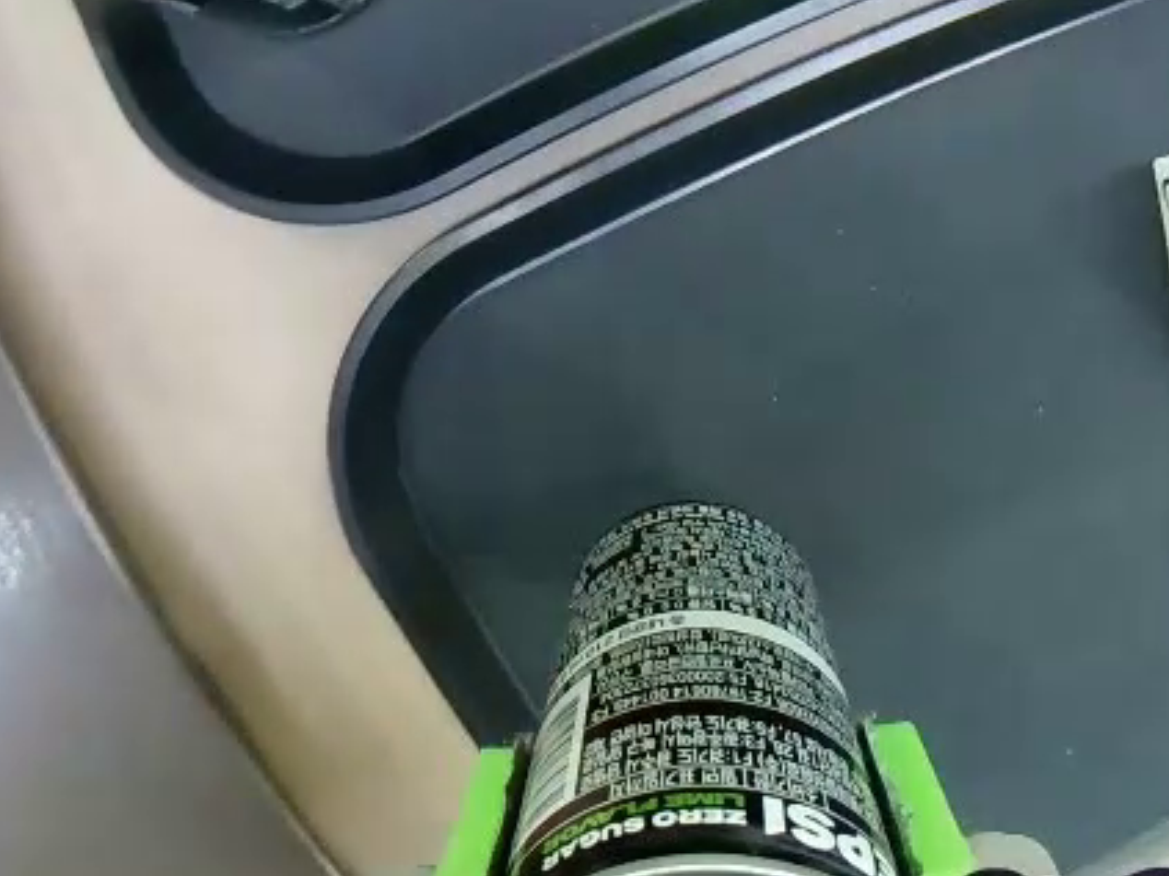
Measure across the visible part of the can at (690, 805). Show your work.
Real span ≈ 4.3 cm
Edge pixels: (519, 814), (875, 797)
Apparent span = √((875 − 519)² + (814 − 797)²) = 356 px
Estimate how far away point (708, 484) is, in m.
0.238
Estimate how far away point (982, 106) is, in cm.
20.9
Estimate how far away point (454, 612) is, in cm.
24.2
